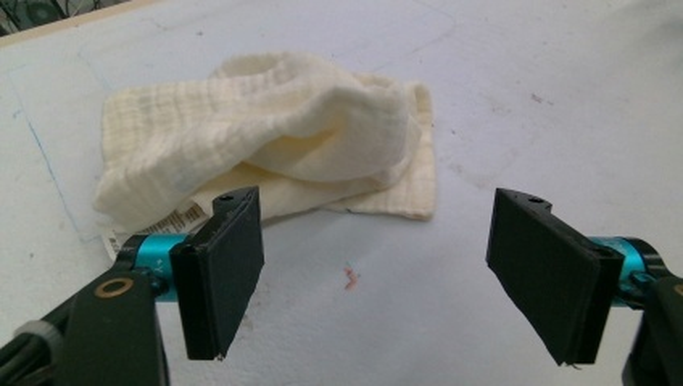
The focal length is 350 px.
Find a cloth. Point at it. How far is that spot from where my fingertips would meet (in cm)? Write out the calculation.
Where the fingertips would meet: at (371, 216), depth ≈ 11.4 cm
Cloth: at (305, 129), depth ≈ 14.4 cm
Forward = object depth - fingertip depth = 14.4 - 11.4 = 3.0 cm
Right of the fingertips ≈ -2.5 cm
Down from the fingertips ≈ -3.4 cm
Total distance = √(forward² + right² + down²) = √(3.0² + (-2.5)² + (-3.4)²) = 5.2 cm
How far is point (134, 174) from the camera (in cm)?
15.3
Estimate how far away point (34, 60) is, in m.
0.288
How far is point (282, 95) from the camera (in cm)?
15.7
